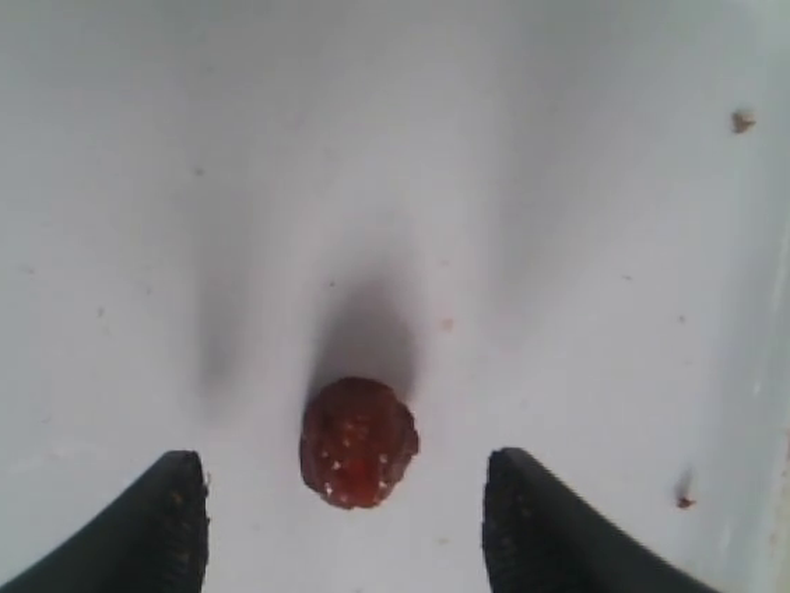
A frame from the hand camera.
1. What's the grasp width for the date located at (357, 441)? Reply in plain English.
Roughly 2.2 centimeters.
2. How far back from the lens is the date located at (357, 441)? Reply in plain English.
Around 12.3 centimeters.
